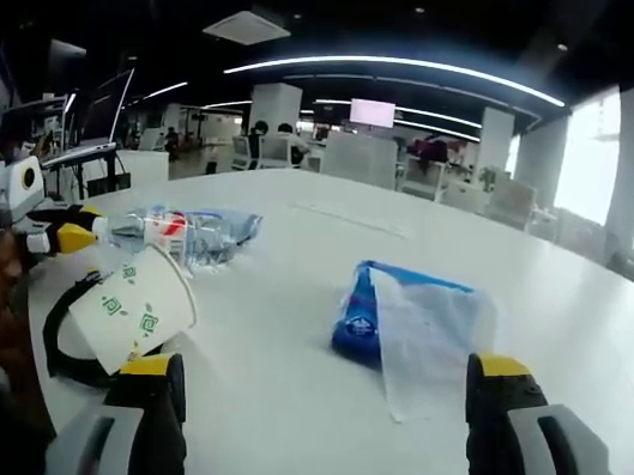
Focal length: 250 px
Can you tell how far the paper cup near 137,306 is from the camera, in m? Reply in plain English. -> From where the picture was taken, the paper cup near 137,306 is about 0.124 meters away.
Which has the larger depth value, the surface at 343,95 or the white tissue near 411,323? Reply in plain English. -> Seen from the camera, of the surface at 343,95 and the white tissue near 411,323 the further one is the surface at 343,95.
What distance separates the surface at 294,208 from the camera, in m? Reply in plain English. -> The camera sees the surface at 294,208 at a depth of 0.609 meters.
